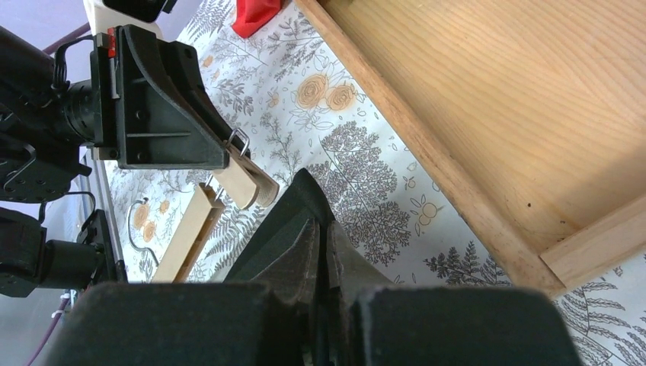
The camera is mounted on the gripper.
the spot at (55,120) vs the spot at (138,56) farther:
spot at (55,120)
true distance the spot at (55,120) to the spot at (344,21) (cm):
27
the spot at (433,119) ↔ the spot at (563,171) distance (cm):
9
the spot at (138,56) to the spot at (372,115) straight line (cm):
18
